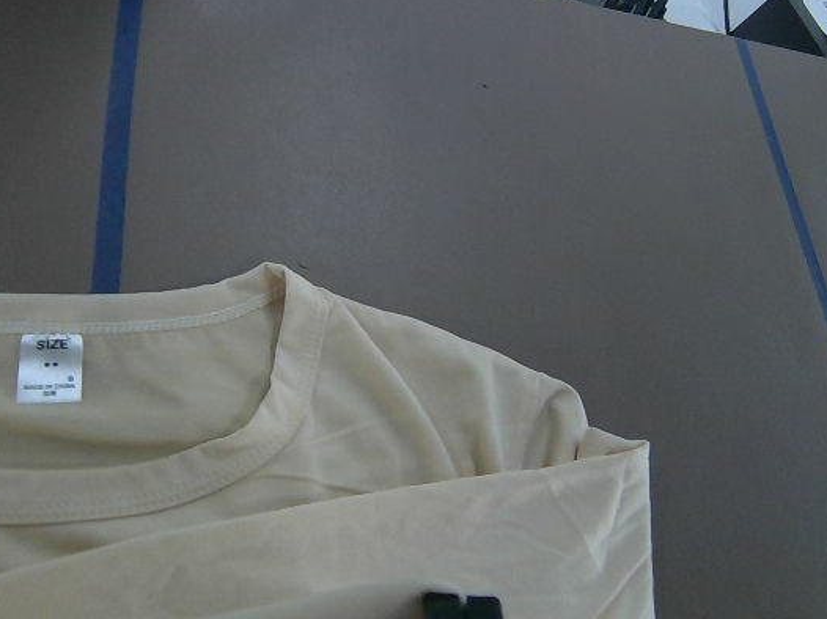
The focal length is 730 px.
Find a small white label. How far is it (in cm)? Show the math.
Pixel: (49, 379)
Endpoints: (49, 333), (49, 402)
Apparent span = 402 − 333 = 69 px
True span ≈ 2.5 cm
Distance = focal length × true span / apparent span = 730 × 2.5 / 69 = 26.4 cm
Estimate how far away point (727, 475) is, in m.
0.36
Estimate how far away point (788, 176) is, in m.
0.48
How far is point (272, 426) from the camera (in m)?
0.28
